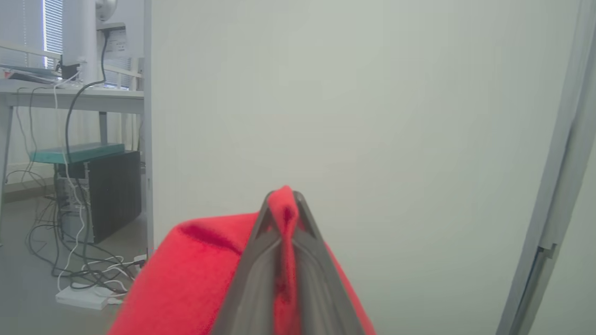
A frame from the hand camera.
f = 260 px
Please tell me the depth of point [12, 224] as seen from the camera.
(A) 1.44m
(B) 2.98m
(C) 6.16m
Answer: A
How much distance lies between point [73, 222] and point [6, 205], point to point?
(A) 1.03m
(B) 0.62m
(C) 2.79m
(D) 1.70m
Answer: A
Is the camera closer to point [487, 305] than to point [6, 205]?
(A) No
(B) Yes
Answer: B
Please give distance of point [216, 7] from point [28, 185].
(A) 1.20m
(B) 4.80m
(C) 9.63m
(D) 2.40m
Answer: D
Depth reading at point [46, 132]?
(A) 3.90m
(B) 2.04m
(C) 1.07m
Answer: B
